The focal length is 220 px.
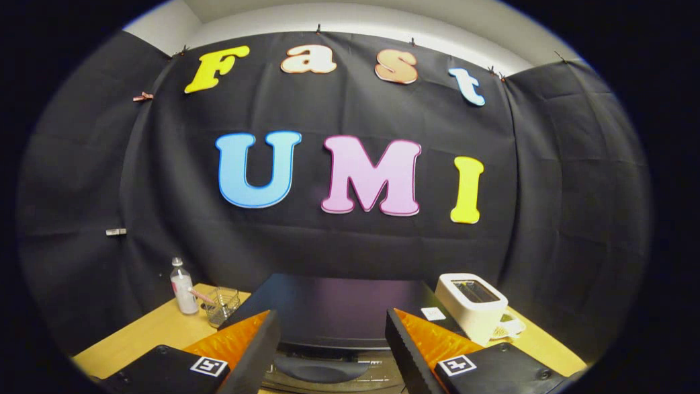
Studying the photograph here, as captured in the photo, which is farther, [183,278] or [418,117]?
[418,117]

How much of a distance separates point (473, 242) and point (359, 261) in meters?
0.518

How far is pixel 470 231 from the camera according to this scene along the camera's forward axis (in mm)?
842

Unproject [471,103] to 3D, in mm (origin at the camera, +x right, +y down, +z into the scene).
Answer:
(601, -544, 871)

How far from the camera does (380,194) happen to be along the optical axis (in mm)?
793

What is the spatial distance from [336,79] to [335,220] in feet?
2.138

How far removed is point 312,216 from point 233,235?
0.301 m

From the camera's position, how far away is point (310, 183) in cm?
75.4

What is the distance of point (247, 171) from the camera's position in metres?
0.719

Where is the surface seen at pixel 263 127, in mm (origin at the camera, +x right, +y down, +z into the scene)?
(-311, -306, 739)

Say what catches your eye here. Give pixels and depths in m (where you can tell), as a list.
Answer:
- clear bottle (183, 287)
- small glass container (223, 305)
- toaster oven (333, 311): 0.253 m
- white toaster (472, 304)
- curved handle (321, 370)

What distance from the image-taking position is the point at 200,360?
0.158 ft

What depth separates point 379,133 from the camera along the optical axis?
80.5 centimetres

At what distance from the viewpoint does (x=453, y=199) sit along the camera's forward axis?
0.834 meters

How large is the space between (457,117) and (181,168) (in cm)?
117.0

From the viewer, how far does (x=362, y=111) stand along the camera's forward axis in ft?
2.617

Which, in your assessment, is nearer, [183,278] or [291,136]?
[183,278]
